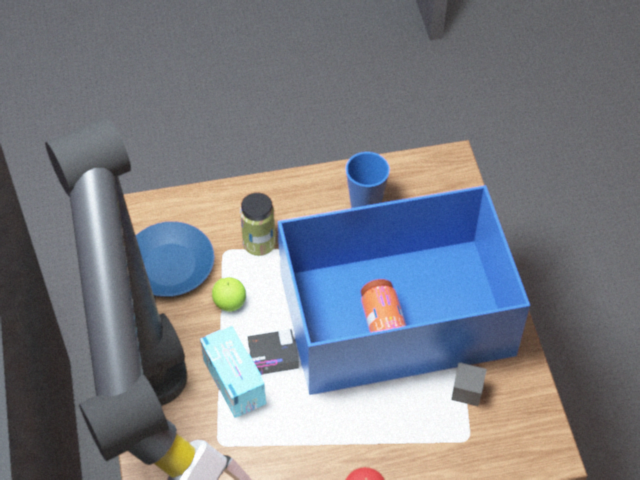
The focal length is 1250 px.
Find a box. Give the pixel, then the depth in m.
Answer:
(233, 371), 2.136 m

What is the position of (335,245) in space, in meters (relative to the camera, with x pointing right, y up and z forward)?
(0.028, -0.010, 2.295)

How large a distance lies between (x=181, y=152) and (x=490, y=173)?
2.651 ft

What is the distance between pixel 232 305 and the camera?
88.94 inches

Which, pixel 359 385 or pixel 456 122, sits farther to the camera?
pixel 456 122

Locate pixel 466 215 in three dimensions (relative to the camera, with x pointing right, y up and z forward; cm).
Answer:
(26.9, 4.5, 230.7)

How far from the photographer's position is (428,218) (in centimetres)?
228.8

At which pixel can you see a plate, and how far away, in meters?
(175, 257), 2.359 meters

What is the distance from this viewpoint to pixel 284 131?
333.2 cm

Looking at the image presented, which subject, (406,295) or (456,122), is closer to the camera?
(406,295)

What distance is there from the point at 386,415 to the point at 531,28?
171.9cm

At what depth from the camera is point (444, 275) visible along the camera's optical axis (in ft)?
7.674

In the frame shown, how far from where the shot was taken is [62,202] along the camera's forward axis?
3.194 metres

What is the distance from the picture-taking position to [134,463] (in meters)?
2.121

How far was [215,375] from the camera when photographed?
7.130ft

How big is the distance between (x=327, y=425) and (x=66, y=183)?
65.3 centimetres

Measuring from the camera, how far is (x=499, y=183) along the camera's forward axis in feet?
10.611

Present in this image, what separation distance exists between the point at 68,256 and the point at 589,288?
4.198ft

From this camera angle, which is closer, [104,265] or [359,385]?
[104,265]
